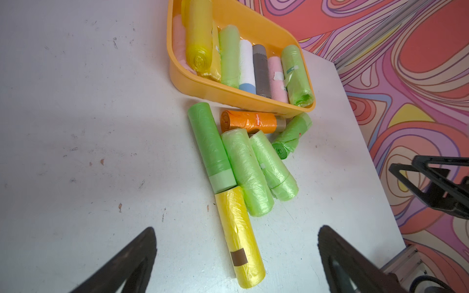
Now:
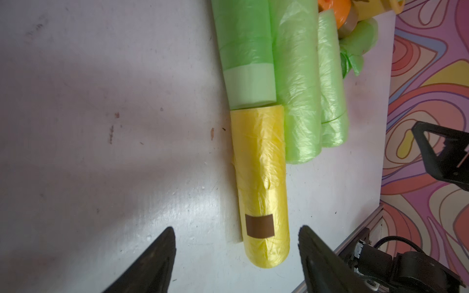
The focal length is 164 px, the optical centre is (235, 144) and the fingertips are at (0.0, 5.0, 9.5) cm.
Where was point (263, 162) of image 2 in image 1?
[231, 218]
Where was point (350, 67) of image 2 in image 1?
[287, 149]
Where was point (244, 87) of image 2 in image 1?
[219, 182]
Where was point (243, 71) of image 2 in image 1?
[217, 175]
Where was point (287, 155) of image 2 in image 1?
[251, 211]
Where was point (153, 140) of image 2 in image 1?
[179, 217]
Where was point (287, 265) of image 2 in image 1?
out of view
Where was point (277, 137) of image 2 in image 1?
[236, 203]
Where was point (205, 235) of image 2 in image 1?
[211, 270]
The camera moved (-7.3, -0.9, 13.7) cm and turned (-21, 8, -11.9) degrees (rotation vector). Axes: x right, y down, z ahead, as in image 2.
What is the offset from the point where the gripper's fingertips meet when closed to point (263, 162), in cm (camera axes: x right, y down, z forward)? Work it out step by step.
Match in image 1: (231, 218)
Lens distortion: small
Corrected for the turn = (231, 218) rotated by (21, -8, 11.9) degrees = (201, 150)
Shift in x = 201 − 263 = -62 px
Pixels from centre = 201 − 235 = -34 px
Depth = (focal length × move right − pixels from centre × move ahead) / shift = (164 × (-7.3) − (-34) × 13.7) / (-62) = (-1197.2 − (-465.8)) / (-62) = -731.4 / (-62) = 11.8 cm
Right of the camera = (x − centre x) × depth / focal length = (263 − 235) × 11.8 / 164 = 2.0 cm
Down from the camera = (y − centre y) × depth / focal length = (162 − 144) × 11.8 / 164 = 1.3 cm
From the fingertips = (right, down, depth) − fingertips = (2.0, 1.3, 11.8) − (0.0, 5.0, 9.5) = (2.0, -3.7, 2.3) cm
Between the fingers? no
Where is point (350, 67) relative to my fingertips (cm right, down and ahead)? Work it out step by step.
Match in image 1: (287, 149)
Lens distortion: small
Corrected for the turn = (287, 149) rotated by (21, -8, 11.9) degrees = (269, 97)
Shift in x = 269 − 350 = -81 px
Pixels from centre = 269 − 235 = 34 px
Depth = (focal length × move right − pixels from centre × move ahead) / shift = (164 × (-7.3) − 34 × 13.7) / (-81) = (-1197.2 − 465.8) / (-81) = -1663 / (-81) = 20.5 cm
Right of the camera ≈ 14.4 cm
Down from the camera ≈ -9.1 cm
From the fingertips = (right, down, depth) − fingertips = (14.4, -9.1, 20.5) − (0.0, 5.0, 9.5) = (14.4, -14.1, 11.0) cm
Between the fingers? no
